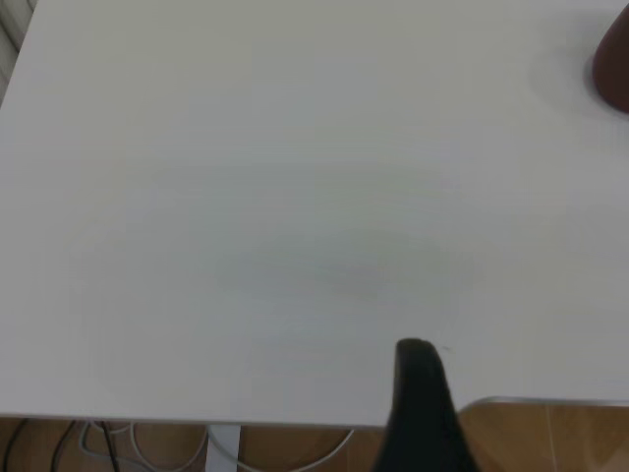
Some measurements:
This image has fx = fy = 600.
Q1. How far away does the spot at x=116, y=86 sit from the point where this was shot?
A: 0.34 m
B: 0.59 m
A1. B

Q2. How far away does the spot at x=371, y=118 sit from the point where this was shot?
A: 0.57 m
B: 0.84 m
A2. A

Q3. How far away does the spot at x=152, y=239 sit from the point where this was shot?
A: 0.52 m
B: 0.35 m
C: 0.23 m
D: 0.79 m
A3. A

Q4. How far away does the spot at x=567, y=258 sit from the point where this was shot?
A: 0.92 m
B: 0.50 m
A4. B

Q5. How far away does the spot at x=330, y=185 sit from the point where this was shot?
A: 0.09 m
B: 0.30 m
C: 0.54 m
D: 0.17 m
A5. C

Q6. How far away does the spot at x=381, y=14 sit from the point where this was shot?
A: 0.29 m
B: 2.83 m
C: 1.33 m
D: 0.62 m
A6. D

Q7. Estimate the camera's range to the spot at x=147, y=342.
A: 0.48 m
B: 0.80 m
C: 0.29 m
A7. A

